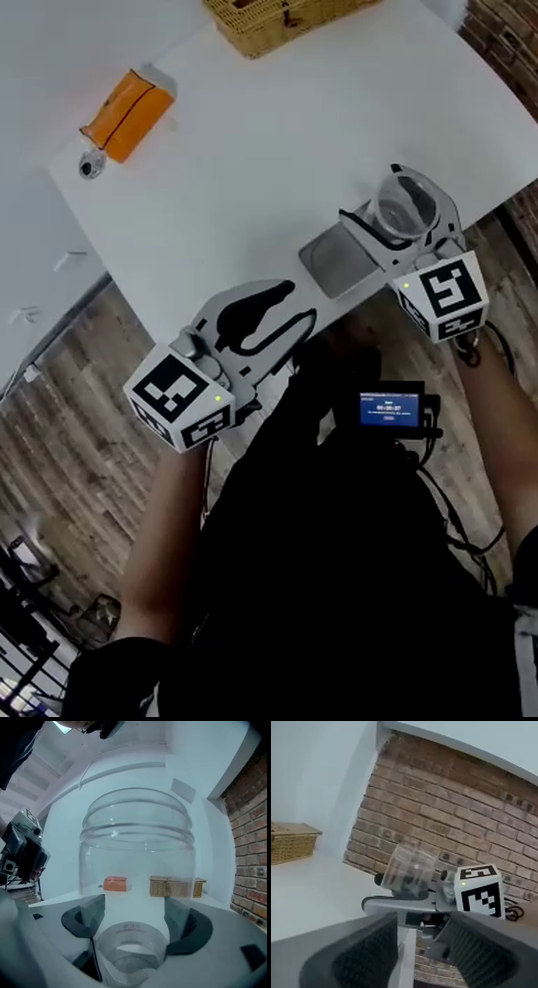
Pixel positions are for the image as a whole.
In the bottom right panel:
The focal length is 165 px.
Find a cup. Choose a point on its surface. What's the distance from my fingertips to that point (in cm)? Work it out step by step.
Where the fingertips would meet: pixel (438, 912), depth ≈ 11.0 cm
Cup: pixel (407, 871), depth ≈ 21.6 cm
Forward = object depth − fingertip depth = 21.6 − 11.0 = 10.6 cm
Right of the fingertips ≈ -3.3 cm
Down from the fingertips ≈ -0.6 cm
Distance = √(forward² + right² + down²) = √(10.6² + (-3.3)² + (-0.6)²) = 11.1 cm
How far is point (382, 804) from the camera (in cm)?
79.8
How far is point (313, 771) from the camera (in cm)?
58.1
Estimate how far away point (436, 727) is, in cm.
63.3
